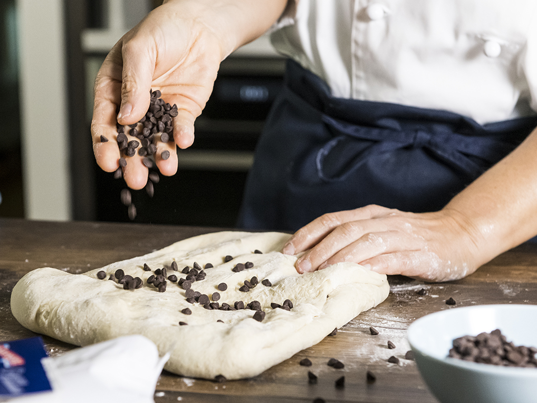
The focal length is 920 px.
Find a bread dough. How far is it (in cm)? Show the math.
Position in the image: (201, 333)
Opposite edges: (11, 309), (386, 296)
Span in the image = sqrt((386 - 11)^2 + (309 - 296)^2) = 375 px
Actual span ≈ 34.0 cm
Distance from the camera = focal length * actual span / span in the image = 920 * 34.0 / 375 = 83.4 cm
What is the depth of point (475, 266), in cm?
96.8
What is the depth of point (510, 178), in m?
0.99
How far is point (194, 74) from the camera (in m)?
1.03
